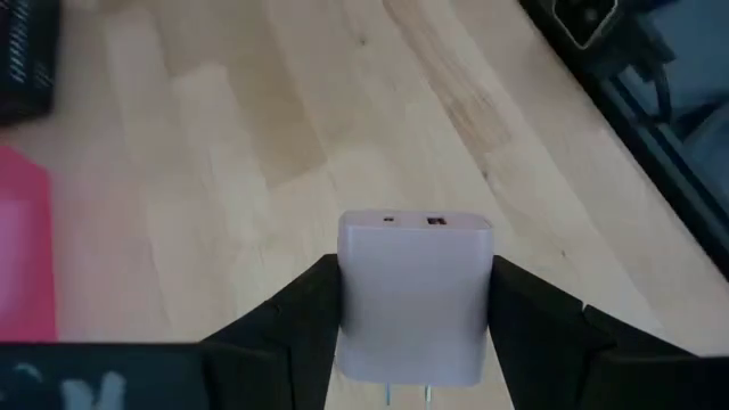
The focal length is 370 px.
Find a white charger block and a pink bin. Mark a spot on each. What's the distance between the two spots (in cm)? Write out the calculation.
White charger block: pixel (416, 255), depth ≈ 9.4 cm
Pink bin: pixel (26, 256), depth ≈ 24.8 cm
Difference in the image plane ≈ 24.4 cm
Depth difference = 24.8 - 9.4 = 15.4 cm
Distance = sqrt(difference in the image plane^2 + depth difference^2) = sqrt(24.4^2 + 15.4^2) = 28.9 cm
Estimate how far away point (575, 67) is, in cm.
26.4
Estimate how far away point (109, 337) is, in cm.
24.8
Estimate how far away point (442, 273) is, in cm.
9.4
